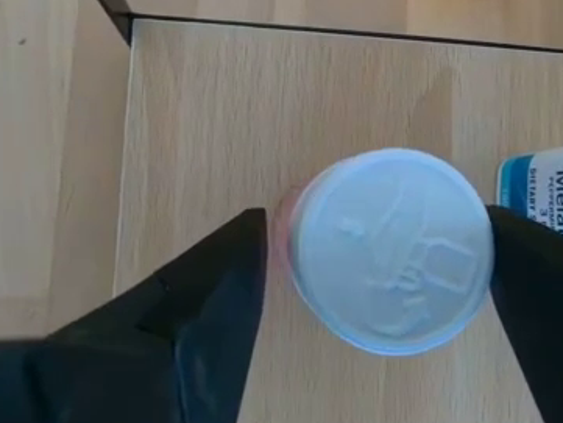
- Compared to 87 millimetres, is the white cap at (392, 238) wider?
- Nope
